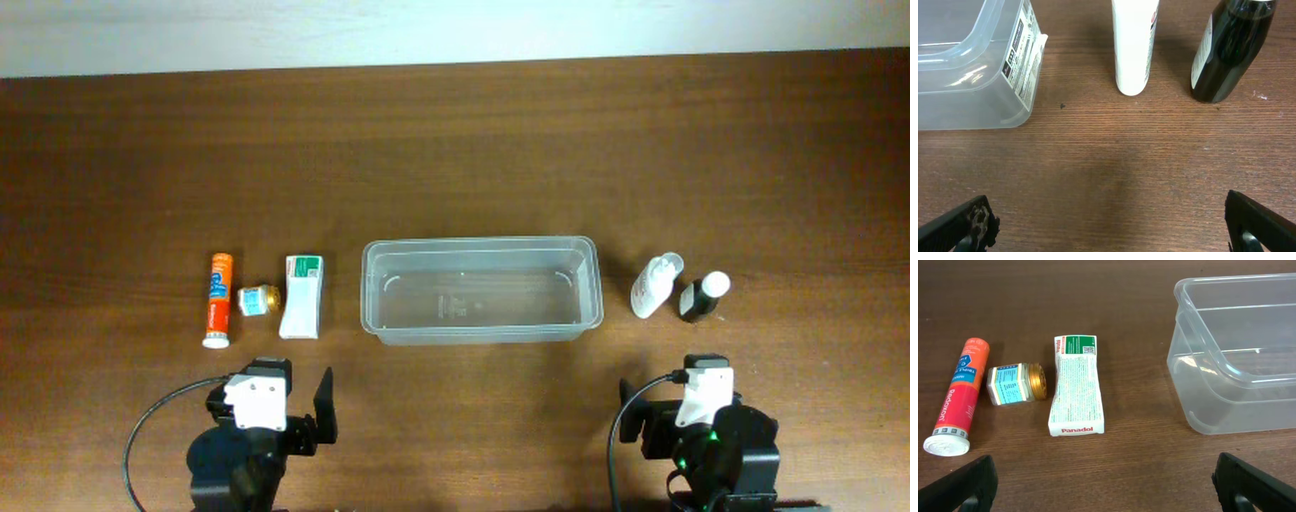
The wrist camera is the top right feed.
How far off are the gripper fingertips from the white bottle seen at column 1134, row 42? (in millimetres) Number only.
109
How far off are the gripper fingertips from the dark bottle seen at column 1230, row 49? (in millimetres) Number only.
129
